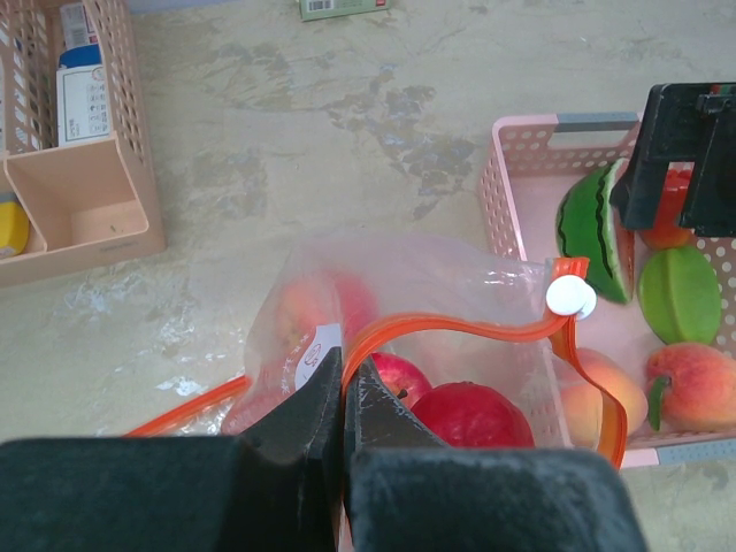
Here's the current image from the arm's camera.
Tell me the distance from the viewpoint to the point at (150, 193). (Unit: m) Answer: Close to 0.408 m.
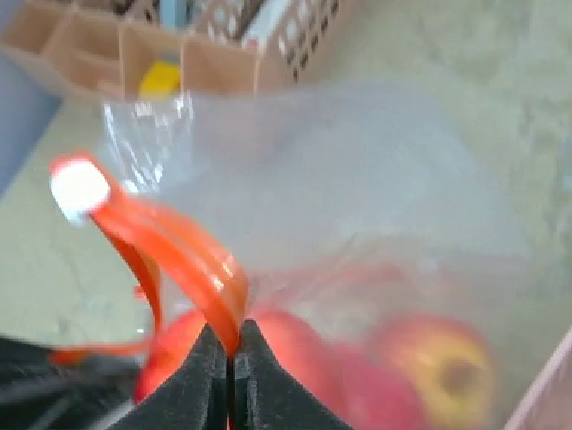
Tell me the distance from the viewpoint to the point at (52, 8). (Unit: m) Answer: Close to 0.619 m.
